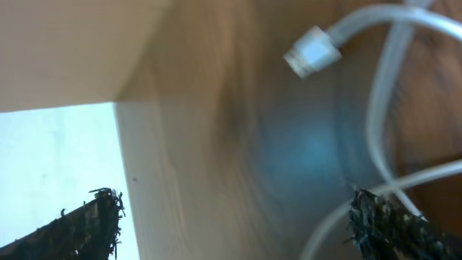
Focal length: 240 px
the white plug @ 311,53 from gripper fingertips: 91mm
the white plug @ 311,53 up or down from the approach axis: up
